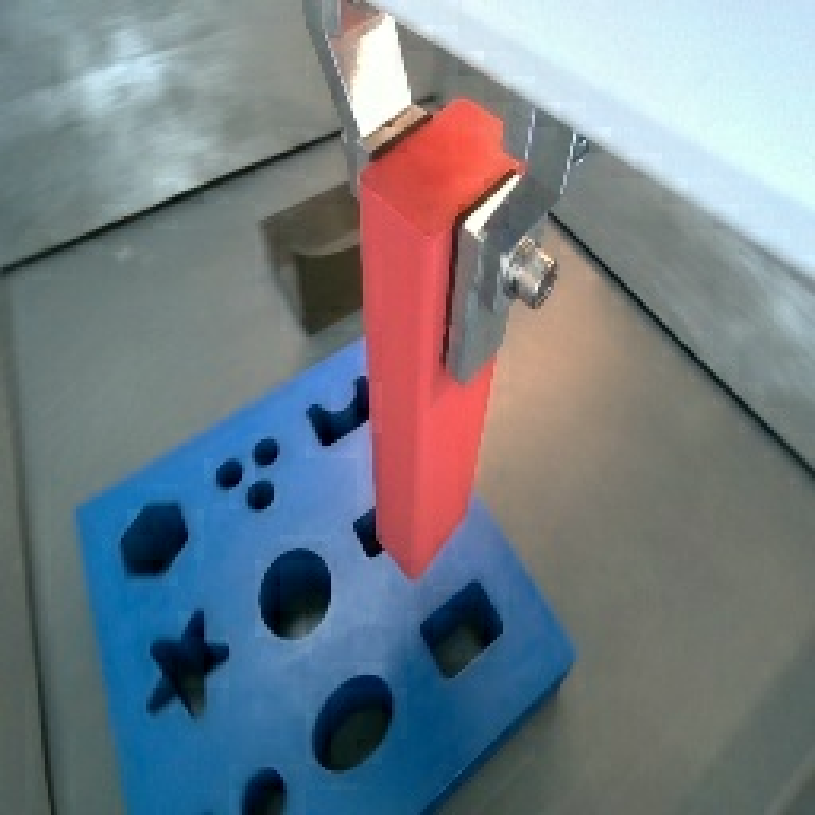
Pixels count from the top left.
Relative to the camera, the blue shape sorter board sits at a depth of 28.4 cm.
